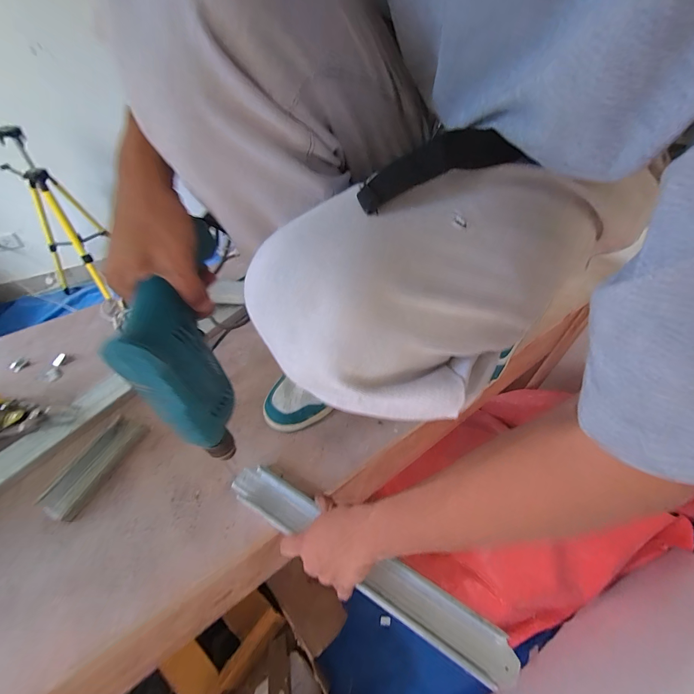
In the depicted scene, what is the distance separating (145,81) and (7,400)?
0.601 metres

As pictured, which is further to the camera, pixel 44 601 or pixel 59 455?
pixel 59 455

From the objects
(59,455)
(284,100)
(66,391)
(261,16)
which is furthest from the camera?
(66,391)

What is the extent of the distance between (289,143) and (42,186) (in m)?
1.852

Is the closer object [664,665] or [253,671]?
[664,665]

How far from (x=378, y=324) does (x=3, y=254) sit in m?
2.367

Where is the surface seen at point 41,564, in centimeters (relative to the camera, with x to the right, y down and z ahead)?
(-37.3, 26.7, 41.3)

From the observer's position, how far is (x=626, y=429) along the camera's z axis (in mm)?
154

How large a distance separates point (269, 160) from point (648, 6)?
0.200m

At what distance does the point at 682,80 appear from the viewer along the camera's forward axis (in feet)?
0.458

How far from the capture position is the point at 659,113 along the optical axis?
5.98 inches

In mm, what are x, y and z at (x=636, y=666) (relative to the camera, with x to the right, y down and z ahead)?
(495, 547, 578)

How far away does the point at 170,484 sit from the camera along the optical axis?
47.7 cm

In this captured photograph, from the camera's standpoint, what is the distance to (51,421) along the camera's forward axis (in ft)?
1.675

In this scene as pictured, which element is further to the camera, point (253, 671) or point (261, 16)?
point (253, 671)

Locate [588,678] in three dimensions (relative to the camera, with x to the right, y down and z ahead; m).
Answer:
(0.446, 0.612, 0.623)

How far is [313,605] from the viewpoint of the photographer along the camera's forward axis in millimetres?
827

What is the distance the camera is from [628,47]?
134 millimetres

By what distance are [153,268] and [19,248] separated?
224.5cm

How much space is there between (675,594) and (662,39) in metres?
0.940

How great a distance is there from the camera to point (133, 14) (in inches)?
6.88

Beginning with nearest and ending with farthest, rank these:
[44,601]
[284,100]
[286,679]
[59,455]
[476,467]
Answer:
1. [284,100]
2. [476,467]
3. [44,601]
4. [59,455]
5. [286,679]

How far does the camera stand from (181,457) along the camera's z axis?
50.6 centimetres
